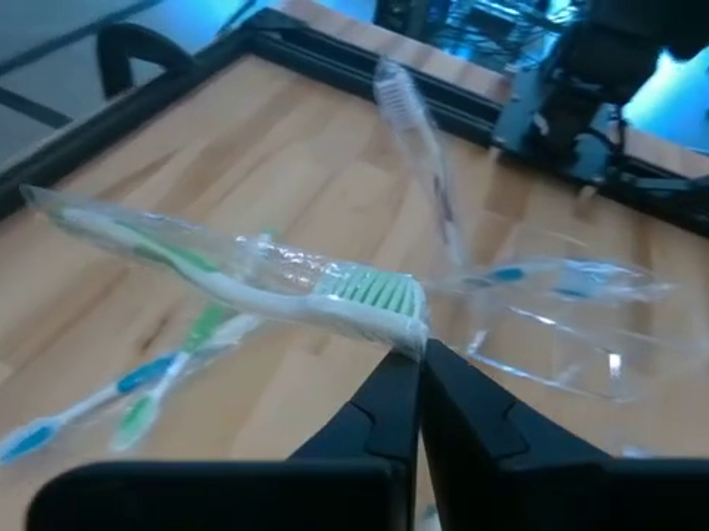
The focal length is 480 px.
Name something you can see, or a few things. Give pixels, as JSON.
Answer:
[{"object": "clear wrapper", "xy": [241, 266]}]

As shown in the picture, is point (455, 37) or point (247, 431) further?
point (455, 37)

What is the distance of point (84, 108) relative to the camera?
5.689 feet

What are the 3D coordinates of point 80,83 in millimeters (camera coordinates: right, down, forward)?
(-1021, -681, 1827)

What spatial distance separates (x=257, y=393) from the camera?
0.985 feet

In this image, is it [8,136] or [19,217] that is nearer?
[19,217]

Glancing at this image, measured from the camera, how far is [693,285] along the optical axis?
1.433ft

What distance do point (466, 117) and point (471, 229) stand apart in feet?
0.539

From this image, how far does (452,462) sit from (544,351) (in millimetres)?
312

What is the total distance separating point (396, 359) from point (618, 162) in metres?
0.504

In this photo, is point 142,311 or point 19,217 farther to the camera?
point 19,217

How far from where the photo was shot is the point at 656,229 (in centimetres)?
48.4

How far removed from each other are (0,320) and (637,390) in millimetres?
439

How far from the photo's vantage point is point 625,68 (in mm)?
412

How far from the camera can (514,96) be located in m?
0.562

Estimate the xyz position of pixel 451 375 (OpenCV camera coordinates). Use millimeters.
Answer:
(17, 20, 84)

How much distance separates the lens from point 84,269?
0.336m

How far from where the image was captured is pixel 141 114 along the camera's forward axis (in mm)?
440
